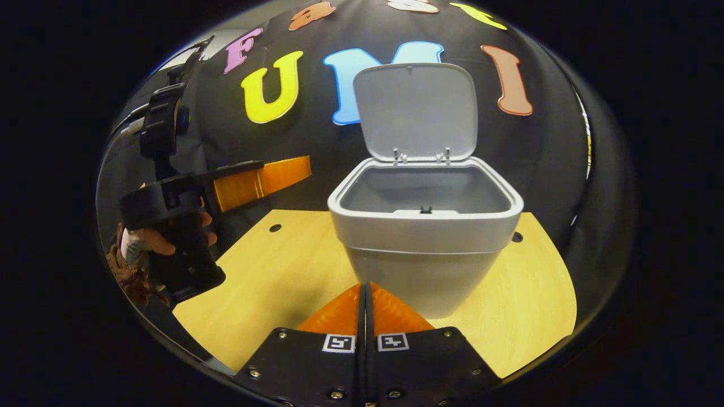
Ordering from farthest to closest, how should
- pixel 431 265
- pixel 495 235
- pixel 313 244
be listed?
pixel 313 244 > pixel 431 265 > pixel 495 235

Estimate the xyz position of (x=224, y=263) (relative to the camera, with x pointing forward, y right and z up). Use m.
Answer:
(0.484, -0.443, -0.160)

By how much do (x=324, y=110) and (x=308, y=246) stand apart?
45.4cm

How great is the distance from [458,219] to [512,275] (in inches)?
14.97

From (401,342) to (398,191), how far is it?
0.983 feet

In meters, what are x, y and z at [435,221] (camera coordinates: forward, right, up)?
(0.138, 0.060, 0.000)

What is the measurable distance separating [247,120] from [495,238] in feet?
2.572

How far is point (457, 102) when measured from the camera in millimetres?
181

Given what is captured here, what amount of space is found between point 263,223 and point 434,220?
719mm

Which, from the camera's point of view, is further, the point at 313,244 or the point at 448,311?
the point at 313,244

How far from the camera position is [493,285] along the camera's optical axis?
0.316m

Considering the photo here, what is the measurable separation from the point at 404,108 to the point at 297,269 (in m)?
0.464

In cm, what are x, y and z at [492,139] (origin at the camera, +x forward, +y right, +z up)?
(37.0, 37.3, 25.6)

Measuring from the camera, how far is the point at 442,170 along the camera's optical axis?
0.269m

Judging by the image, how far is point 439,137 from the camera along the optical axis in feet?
0.776

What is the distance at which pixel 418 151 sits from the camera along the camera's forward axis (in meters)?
0.268

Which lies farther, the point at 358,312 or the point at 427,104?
the point at 427,104

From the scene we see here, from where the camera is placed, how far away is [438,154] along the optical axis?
0.853 feet

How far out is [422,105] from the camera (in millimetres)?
204

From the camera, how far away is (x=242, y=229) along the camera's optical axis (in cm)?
85.0

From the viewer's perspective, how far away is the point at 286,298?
369 millimetres

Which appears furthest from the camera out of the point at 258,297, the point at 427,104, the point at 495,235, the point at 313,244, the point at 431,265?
the point at 313,244

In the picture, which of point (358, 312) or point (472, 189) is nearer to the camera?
point (358, 312)
